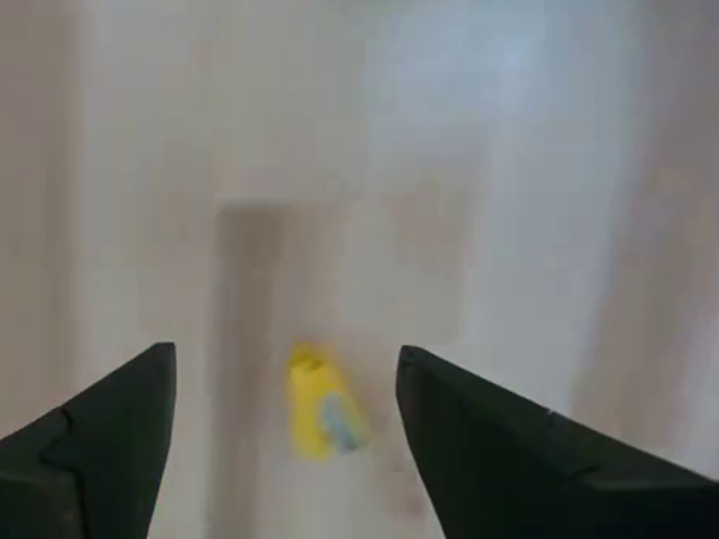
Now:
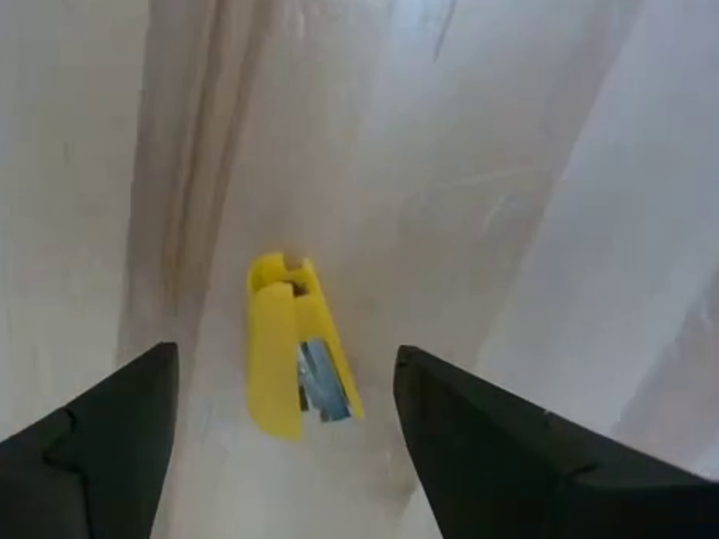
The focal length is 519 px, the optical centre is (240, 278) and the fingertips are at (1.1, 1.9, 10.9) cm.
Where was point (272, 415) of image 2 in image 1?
[307, 449]
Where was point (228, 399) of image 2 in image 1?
[280, 442]
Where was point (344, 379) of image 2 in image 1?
[357, 420]
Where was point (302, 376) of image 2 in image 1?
[321, 416]
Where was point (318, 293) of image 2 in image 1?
[328, 365]
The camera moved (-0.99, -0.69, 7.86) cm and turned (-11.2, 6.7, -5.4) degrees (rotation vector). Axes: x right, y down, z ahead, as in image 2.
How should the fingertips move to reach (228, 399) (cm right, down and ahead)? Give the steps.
Same point in image 1: (280, 442)
Lens distortion: small
With the camera's turn undone = (280, 442) rotated by (11.2, -6.7, 5.4) degrees = (208, 336)
Parallax in y = 336 - 399 = -63 px
Pixels from centre = 336 - 278 = 58 px
Depth = (focal length × move down - pixels from centre × move ahead) / parallax = (519 × (-0.69) - 58 × 7.86) / (-63) = (-358.11 - 455.88) / (-63) = -813.99 / (-63) = 12.9 cm
Right of the camera = (x - centre x) × depth / focal length = (228 - 240) × 12.9 / 519 = -0.3 cm
Down from the camera = (y - centre y) × depth / focal length = (399 - 278) × 12.9 / 519 = 3.0 cm
Offset = (right, down, depth) - fingertips = (-0.3, 3.0, 12.9) - (1.1, 1.9, 10.9) = (-1.4, 1.1, 2.0) cm
Between the fingers? no
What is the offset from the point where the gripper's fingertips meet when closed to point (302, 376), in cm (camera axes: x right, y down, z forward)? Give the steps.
Same point in image 1: (321, 416)
Lens distortion: small
With the camera's turn undone = (321, 416) rotated by (11.2, -6.7, 5.4) degrees = (250, 315)
Parallax in y = 315 - 376 = -61 px
Pixels from centre = 315 - 278 = 37 px
Depth = (focal length × move down - pixels from centre × move ahead) / parallax = (519 × (-0.69) - 37 × 7.86) / (-61) = (-358.11 - 290.82) / (-61) = -648.93 / (-61) = 10.6 cm
Right of the camera = (x - centre x) × depth / focal length = (302 - 240) × 10.6 / 519 = 1.3 cm
Down from the camera = (y - centre y) × depth / focal length = (376 - 278) × 10.6 / 519 = 2.0 cm
Offset = (right, down, depth) - fingertips = (1.3, 2.0, 10.6) - (1.1, 1.9, 10.9) = (0.2, 0.1, -0.3) cm
Between the fingers? yes
